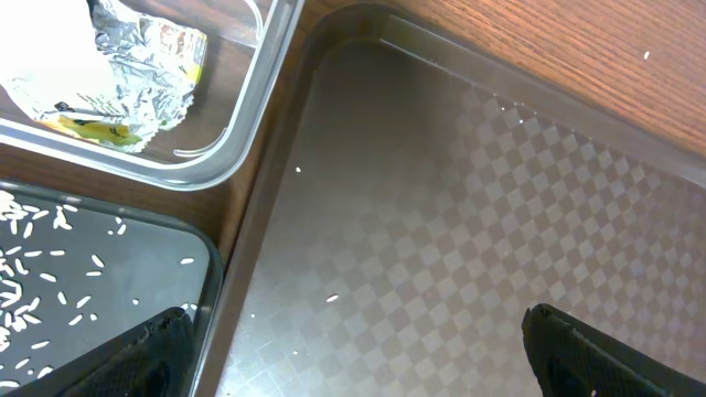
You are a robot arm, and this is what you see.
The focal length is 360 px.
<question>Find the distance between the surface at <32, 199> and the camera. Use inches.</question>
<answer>6.7 in</answer>
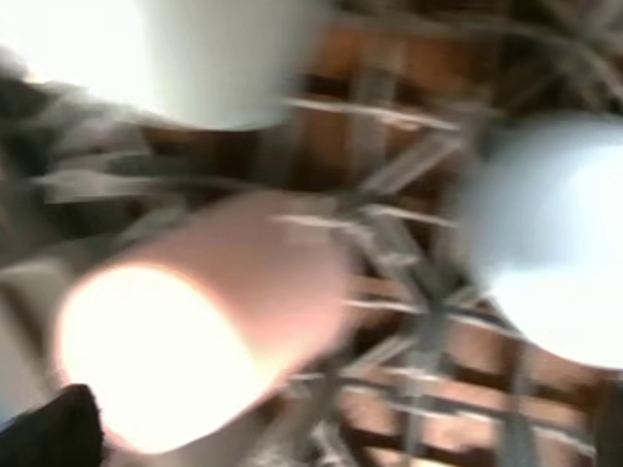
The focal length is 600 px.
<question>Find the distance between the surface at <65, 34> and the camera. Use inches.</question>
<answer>5.9 in</answer>
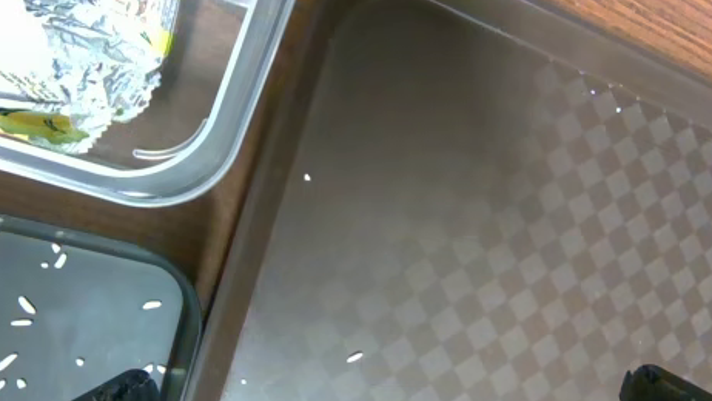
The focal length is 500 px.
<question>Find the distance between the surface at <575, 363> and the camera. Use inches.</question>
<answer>9.1 in</answer>
